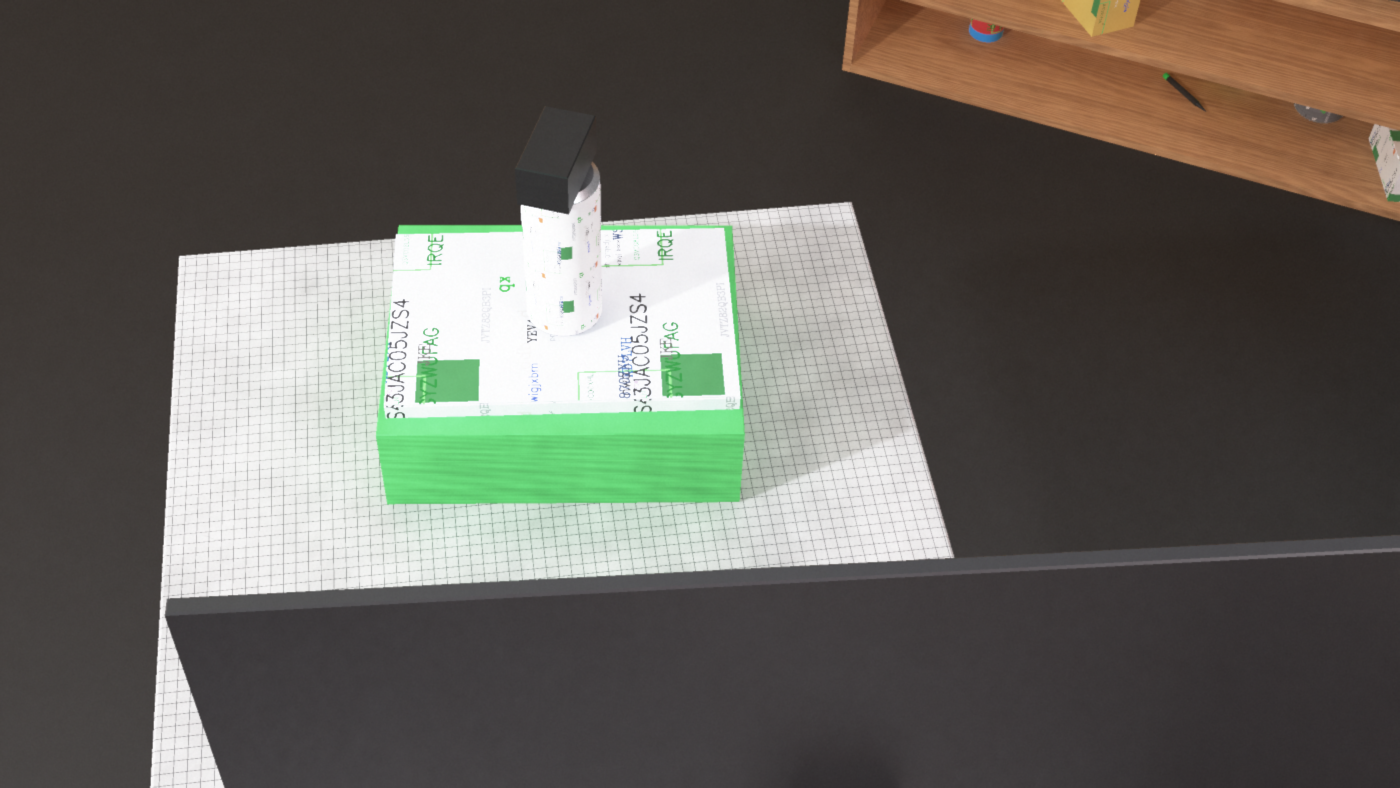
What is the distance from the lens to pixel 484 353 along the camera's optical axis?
1.266 metres

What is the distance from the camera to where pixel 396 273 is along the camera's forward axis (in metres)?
1.314

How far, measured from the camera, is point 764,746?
80.1cm

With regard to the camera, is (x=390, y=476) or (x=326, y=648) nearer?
(x=326, y=648)

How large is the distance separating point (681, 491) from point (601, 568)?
81 mm

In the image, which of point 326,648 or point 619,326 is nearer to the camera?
point 326,648

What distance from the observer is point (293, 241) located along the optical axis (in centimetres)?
246.8

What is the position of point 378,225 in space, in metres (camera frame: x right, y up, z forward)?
(-0.441, 0.231, 2.493)

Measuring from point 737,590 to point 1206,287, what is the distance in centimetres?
189.5

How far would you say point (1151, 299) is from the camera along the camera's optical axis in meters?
2.446

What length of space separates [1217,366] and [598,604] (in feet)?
5.957

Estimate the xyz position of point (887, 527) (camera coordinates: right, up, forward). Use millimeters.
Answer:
(133, -95, 1292)

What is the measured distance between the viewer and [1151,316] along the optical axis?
2425 mm

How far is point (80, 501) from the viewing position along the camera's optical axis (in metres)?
2.173

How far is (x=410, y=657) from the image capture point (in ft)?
2.372

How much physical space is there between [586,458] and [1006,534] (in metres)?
1.035

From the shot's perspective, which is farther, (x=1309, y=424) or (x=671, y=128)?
(x=671, y=128)
